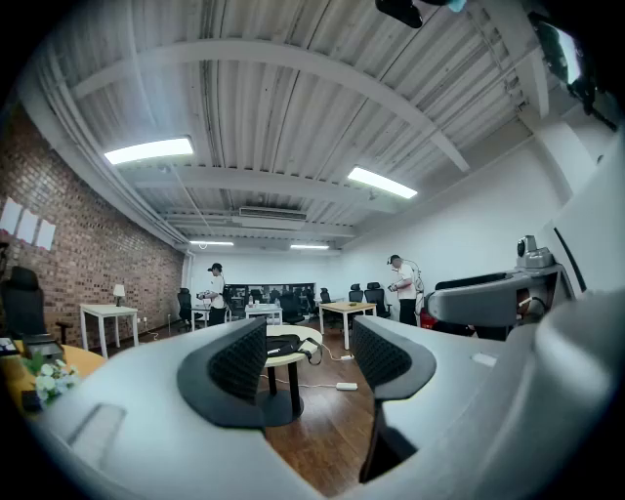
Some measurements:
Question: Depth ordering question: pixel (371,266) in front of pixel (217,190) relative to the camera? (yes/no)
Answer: No

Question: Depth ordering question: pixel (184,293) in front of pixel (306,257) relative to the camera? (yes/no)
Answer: Yes

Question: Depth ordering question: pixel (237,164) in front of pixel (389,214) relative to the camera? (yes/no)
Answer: Yes

